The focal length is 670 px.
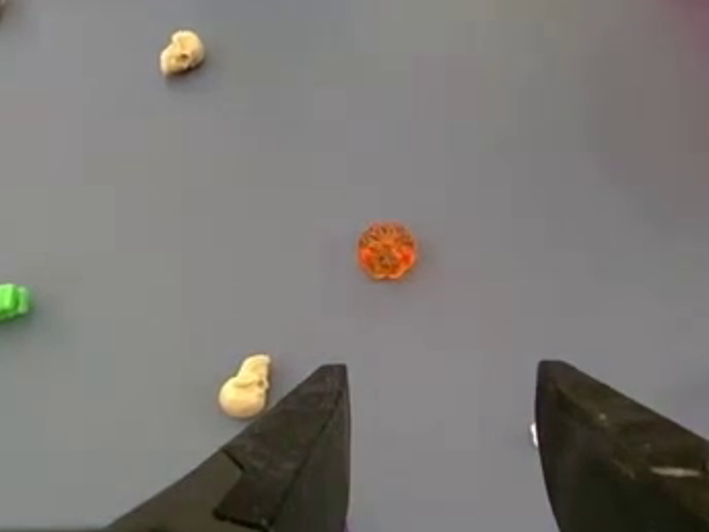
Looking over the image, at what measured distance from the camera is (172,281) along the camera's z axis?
0.28 metres

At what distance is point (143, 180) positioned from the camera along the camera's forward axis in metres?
0.30

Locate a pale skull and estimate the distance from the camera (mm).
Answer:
(248, 386), 240 mm

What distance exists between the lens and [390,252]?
26.6 centimetres

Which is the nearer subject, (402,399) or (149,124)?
(402,399)

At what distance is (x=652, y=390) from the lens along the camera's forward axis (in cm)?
23.6

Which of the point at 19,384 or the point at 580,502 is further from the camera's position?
the point at 19,384

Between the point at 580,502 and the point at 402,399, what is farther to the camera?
the point at 402,399

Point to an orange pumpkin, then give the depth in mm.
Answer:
(388,250), 266 mm

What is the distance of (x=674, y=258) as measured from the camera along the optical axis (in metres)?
0.26

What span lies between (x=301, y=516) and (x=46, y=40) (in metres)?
0.35

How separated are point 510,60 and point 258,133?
12.2 cm

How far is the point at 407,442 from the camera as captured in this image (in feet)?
0.78

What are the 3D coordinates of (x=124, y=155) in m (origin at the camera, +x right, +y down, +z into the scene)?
(-0.104, -0.050, 0.309)

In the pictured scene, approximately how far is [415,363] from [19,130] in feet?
0.72

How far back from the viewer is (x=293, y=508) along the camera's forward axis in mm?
68

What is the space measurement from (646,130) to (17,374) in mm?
279

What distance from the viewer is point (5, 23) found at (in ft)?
1.17

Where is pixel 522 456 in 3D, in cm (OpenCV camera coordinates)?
(5.9, 6.7, 23.0)
